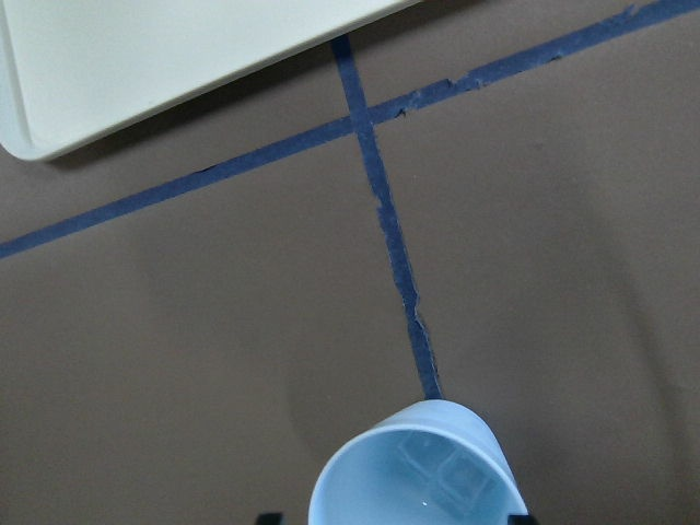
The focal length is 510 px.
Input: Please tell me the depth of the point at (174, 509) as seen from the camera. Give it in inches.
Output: Roughly 11.4 in from the viewpoint.
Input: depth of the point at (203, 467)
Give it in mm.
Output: It's roughly 286 mm from the lens.
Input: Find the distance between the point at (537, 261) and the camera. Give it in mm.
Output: Depth: 240 mm.
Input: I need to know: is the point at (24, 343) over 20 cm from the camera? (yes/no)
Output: yes
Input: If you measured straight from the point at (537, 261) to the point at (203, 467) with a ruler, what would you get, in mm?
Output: Around 213 mm.
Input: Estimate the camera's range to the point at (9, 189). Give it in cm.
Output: That's 33.1 cm.
